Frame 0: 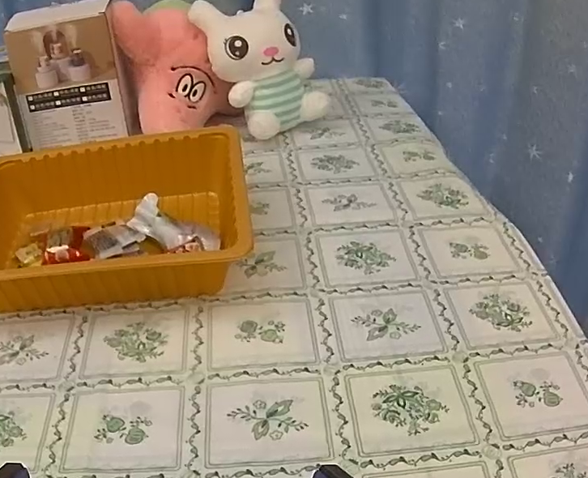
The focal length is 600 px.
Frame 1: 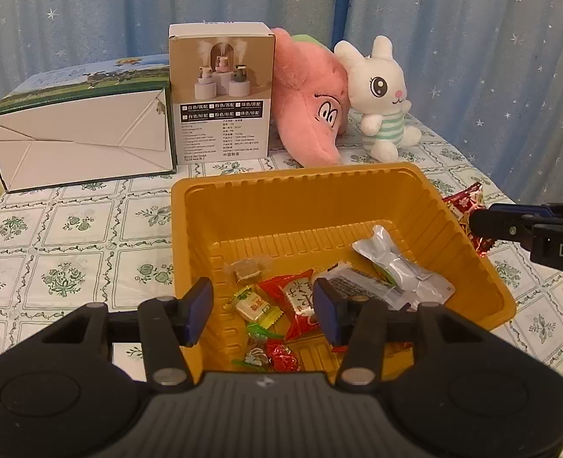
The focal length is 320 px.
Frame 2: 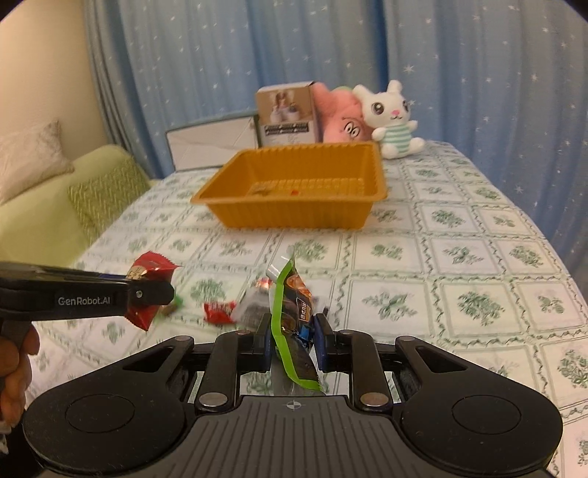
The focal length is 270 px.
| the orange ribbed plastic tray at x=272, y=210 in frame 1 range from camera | 323 mm. |
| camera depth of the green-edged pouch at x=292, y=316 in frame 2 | 124 mm. |
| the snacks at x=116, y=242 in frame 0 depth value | 503 mm. |
